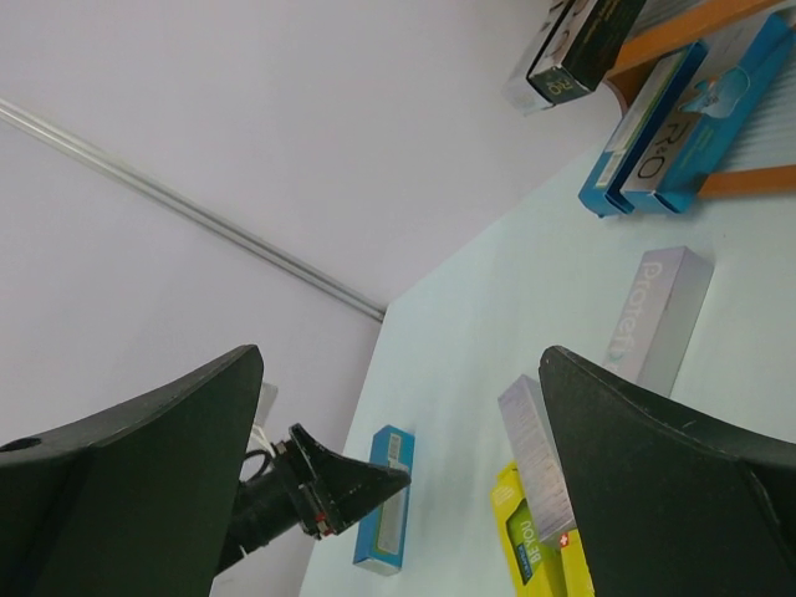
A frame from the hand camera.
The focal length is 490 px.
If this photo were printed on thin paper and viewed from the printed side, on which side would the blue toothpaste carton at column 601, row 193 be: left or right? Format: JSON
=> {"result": "right"}
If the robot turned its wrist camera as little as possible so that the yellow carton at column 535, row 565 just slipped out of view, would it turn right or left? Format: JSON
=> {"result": "left"}
